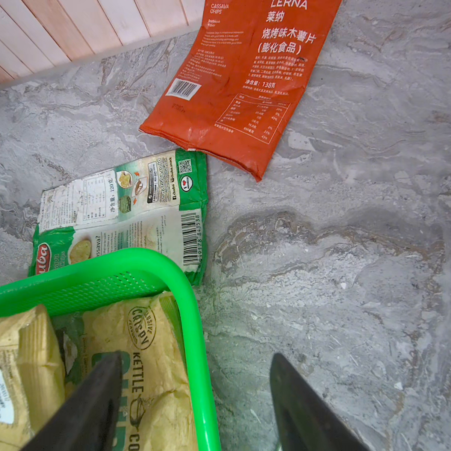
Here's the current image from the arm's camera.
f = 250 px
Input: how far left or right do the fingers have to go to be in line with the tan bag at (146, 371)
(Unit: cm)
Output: 5.1 centimeters left
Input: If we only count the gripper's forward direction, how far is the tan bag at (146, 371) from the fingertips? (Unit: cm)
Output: 10.5 centimeters
